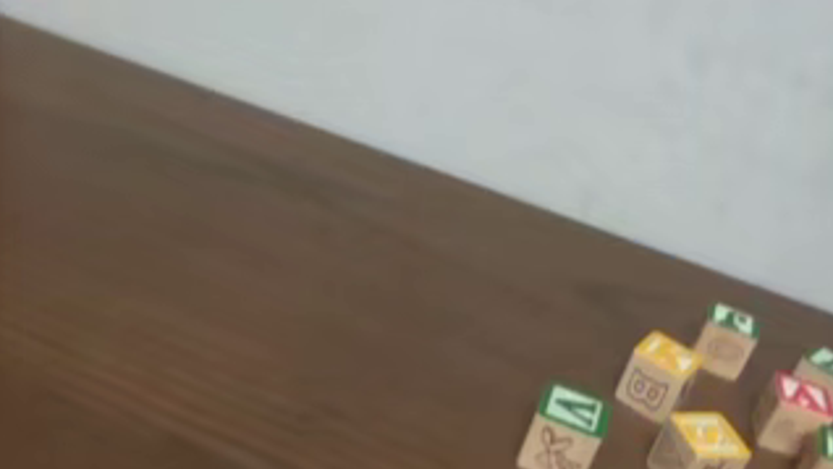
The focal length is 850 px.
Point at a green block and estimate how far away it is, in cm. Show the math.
Location: (580, 412)
Opposite edges: (542, 396), (608, 422)
Span in pixels = sqrt((608 - 542)^2 + (422 - 396)^2) = 71 px
Real span: about 3.0 cm
Distance = focal length * real span / span in pixels = 850 * 3.0 / 71 = 35.9 cm
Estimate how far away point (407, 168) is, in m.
0.619
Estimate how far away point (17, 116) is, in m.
0.525
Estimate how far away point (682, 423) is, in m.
0.383
